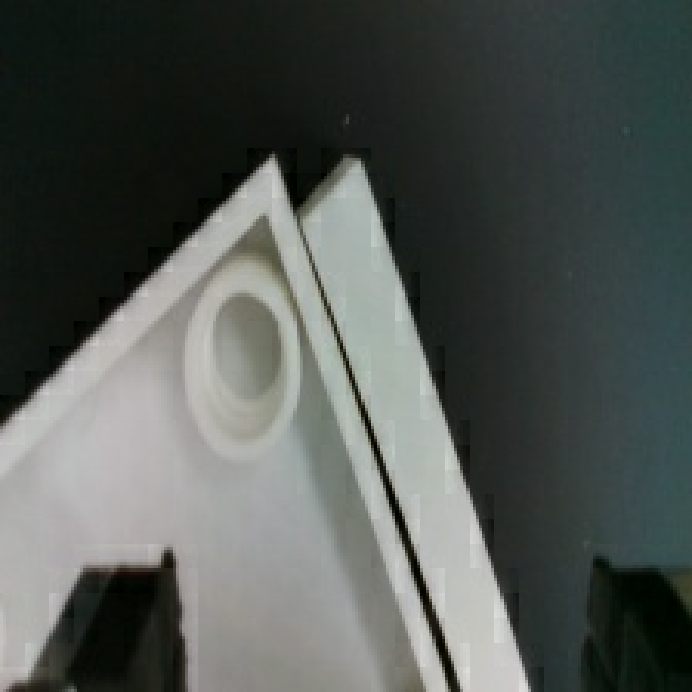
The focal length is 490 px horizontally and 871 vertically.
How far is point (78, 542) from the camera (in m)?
0.167
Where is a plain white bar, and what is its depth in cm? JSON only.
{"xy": [387, 403], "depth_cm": 15.1}
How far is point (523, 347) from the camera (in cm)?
18.6
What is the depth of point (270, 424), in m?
0.146
